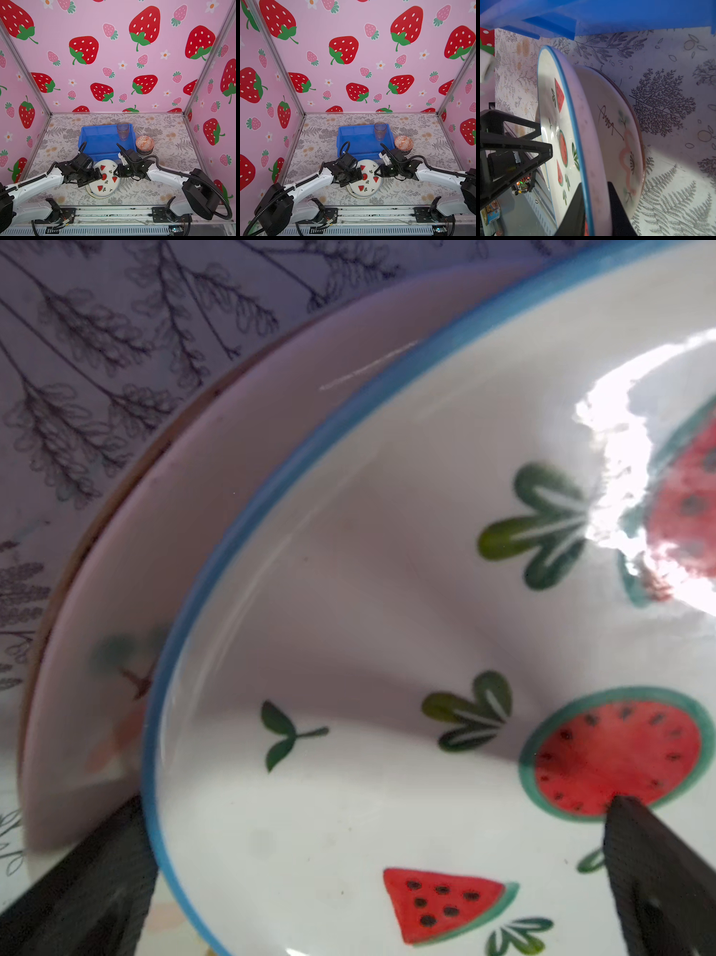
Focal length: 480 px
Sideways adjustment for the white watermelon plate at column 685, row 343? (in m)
0.040 right

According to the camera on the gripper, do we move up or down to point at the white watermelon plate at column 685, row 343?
up

